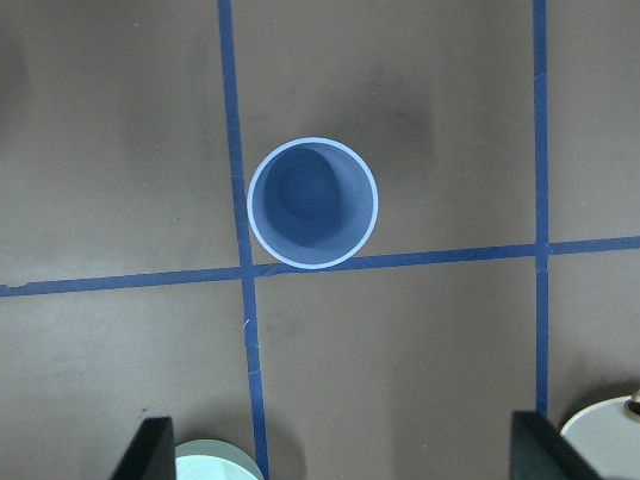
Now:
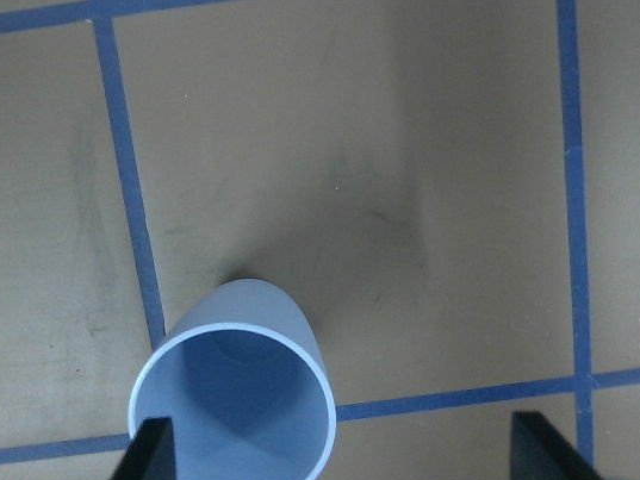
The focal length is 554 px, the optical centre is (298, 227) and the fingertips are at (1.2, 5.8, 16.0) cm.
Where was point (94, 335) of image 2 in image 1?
[194, 193]
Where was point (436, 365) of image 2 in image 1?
[438, 229]
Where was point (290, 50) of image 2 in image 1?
out of view
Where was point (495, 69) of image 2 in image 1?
[488, 17]
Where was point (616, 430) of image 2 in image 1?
[565, 287]
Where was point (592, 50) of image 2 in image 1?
[556, 6]
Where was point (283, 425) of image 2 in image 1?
[333, 240]
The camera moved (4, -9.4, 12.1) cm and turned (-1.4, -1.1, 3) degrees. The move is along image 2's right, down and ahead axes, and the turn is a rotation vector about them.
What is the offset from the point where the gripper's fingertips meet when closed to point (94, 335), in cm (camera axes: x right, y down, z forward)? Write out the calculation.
Match in image 1: (194, 193)
Lens distortion: small
With the camera's turn undone = (194, 193) rotated by (1.4, 1.1, -3) degrees = (203, 185)
Shift in y = 185 - 335 = -150 px
Pixels from centre = 185 - 227 = -42 px
Depth = (focal length * move down - pixels from centre * move ahead) / shift = (554 * (-9.4) - (-42) * 12.1) / (-150) = (-5207.6 - (-508.2)) / (-150) = -4699.4 / (-150) = 31.3 cm
Right of the camera = (x - centre x) * depth / focal length = (94 - 298) * 31.3 / 554 = -11.5 cm
Down from the camera = (y - centre y) * depth / focal length = (335 - 227) * 31.3 / 554 = 6.1 cm
From the fingertips = (right, down, depth) - fingertips = (-11.5, 6.1, 31.3) - (1.2, 5.8, 16.0) = (-12.7, 0.3, 15.3) cm
If I closed now, would that point be between the fingertips? no
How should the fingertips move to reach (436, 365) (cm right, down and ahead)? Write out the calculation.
Match in image 1: (438, 229)
Lens distortion: small
With the camera's turn undone = (438, 229) rotated by (1.4, 1.1, -3) degrees = (449, 208)
Shift in y = 208 - 365 = -157 px
Pixels from centre = 208 - 227 = -19 px
Depth = (focal length * move down - pixels from centre * move ahead) / shift = (554 * (-9.4) - (-19) * 12.1) / (-157) = (-5207.6 - (-229.9)) / (-157) = -4977.7 / (-157) = 31.7 cm
Right of the camera = (x - centre x) * depth / focal length = (436 - 298) * 31.7 / 554 = 7.9 cm
Down from the camera = (y - centre y) * depth / focal length = (365 - 227) * 31.7 / 554 = 7.9 cm
From the fingertips = (right, down, depth) - fingertips = (7.9, 7.9, 31.7) - (1.2, 5.8, 16.0) = (6.7, 2.1, 15.7) cm
If I closed now, would that point be between the fingertips? no
